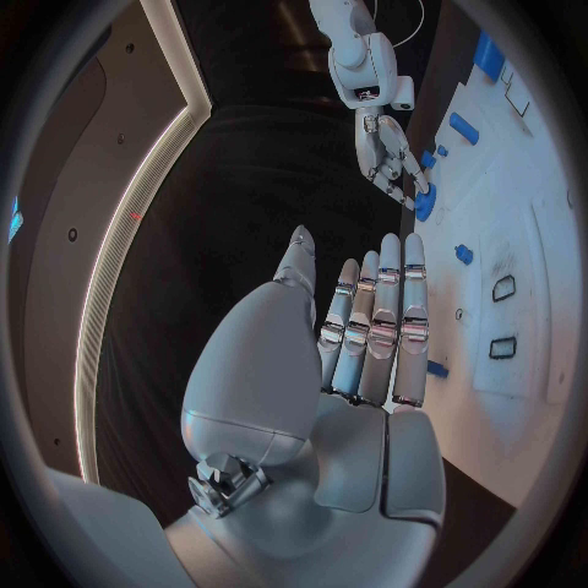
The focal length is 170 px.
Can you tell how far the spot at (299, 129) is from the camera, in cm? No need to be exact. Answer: 78 centimeters
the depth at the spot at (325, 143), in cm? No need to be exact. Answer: 75 centimeters
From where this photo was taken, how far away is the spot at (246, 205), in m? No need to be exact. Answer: 0.75 meters
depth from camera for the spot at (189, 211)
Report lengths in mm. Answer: 782 millimeters
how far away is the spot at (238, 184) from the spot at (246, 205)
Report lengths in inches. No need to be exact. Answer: 5 inches
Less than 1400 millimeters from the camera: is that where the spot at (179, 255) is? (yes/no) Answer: yes
